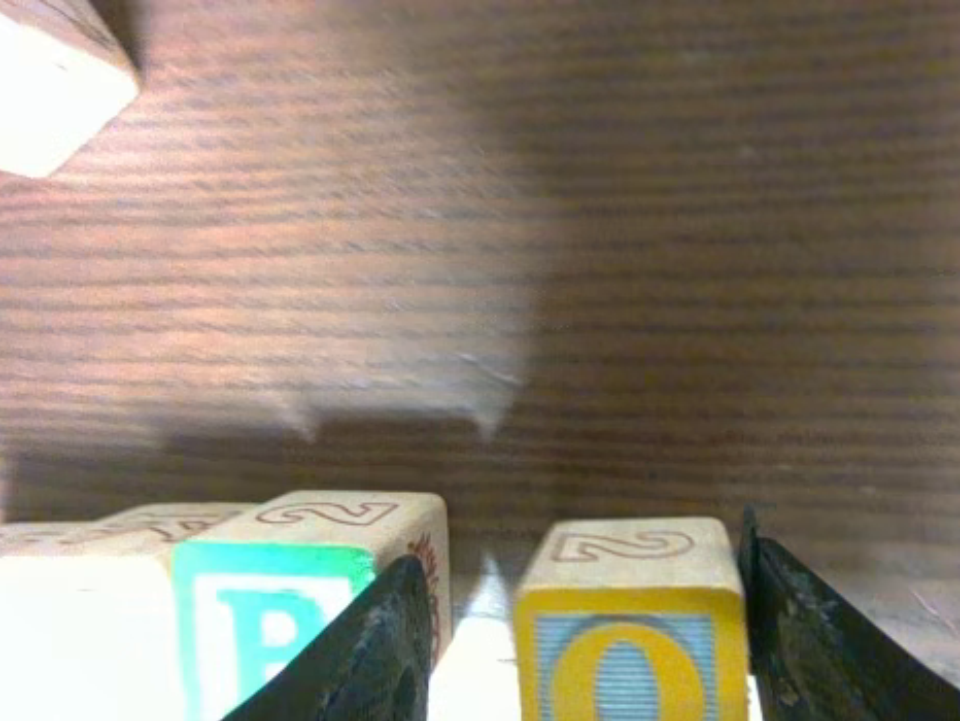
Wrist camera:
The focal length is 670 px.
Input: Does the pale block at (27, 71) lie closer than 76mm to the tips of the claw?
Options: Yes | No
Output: No
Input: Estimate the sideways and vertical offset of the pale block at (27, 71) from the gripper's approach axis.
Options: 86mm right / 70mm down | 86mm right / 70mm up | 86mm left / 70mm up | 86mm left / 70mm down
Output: 86mm left / 70mm up
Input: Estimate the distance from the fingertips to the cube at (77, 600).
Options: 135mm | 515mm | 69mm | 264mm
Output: 69mm
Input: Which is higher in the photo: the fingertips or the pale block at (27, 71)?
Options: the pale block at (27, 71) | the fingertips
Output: the pale block at (27, 71)
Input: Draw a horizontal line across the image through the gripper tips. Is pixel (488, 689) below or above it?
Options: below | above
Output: below
